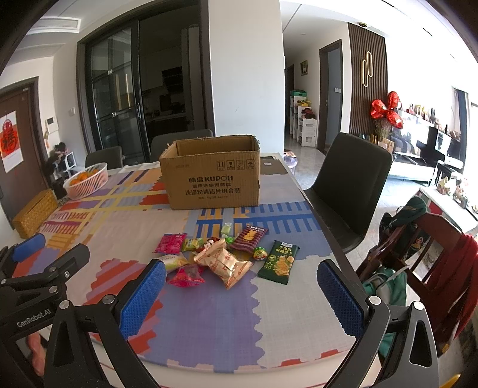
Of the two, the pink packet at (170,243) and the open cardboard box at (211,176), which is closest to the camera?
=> The pink packet is closest.
